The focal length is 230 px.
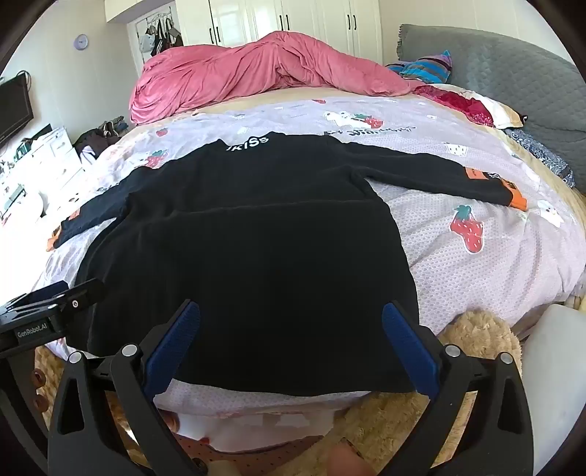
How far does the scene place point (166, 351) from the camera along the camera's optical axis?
71 mm

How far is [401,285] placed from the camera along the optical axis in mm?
176

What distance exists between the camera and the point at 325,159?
0.344 meters

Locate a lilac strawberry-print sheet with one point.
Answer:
(475,264)

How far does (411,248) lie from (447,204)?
10.6 centimetres

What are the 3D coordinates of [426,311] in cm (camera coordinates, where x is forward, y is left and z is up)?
(16.5, -11.9, -6.2)

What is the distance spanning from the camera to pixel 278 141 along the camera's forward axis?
0.419 metres

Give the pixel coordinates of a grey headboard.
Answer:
(512,73)

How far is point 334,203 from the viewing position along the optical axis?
237mm

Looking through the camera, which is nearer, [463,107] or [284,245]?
[284,245]

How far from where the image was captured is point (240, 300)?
18.7 cm

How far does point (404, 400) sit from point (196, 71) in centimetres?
145.3

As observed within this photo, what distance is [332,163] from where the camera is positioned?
0.332 meters

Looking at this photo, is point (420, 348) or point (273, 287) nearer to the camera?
point (420, 348)

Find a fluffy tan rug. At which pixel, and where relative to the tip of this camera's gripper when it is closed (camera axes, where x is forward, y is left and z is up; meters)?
[472, 337], offset (0.005, -0.156, -0.048)

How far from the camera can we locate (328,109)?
1.942 ft

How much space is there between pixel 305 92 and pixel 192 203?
0.971 m

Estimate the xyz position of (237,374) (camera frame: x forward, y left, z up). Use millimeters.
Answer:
(159, 45, -111)

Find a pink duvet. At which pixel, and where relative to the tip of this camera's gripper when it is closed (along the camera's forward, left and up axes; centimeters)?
(256,70), offset (84.7, 19.3, 98.2)

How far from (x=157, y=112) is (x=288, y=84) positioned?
0.821m

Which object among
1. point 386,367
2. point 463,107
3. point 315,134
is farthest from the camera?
point 463,107
